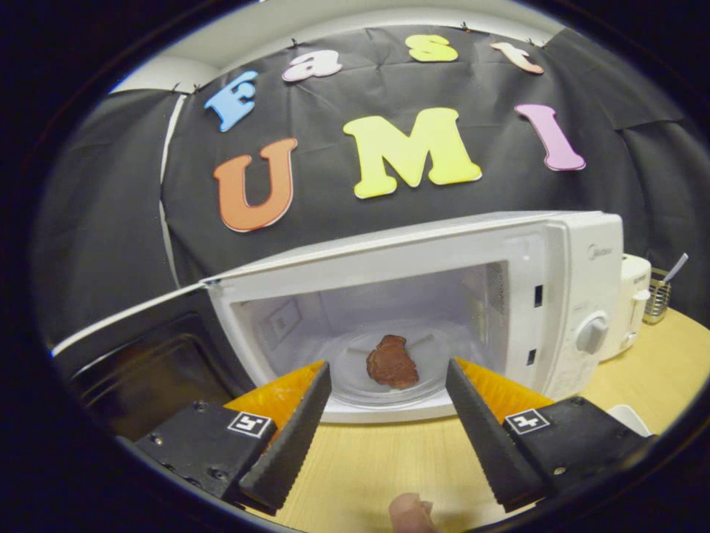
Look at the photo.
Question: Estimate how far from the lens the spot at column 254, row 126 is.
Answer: 62.6 centimetres

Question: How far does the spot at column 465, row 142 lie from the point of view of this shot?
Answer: 54.9 centimetres

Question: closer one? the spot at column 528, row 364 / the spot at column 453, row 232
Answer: the spot at column 453, row 232

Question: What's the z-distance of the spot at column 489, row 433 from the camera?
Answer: 5.9 centimetres

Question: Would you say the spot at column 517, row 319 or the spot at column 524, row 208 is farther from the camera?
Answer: the spot at column 524, row 208

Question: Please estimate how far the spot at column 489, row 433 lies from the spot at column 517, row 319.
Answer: 16.2 centimetres

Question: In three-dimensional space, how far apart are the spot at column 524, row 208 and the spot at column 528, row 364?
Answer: 54.7 centimetres

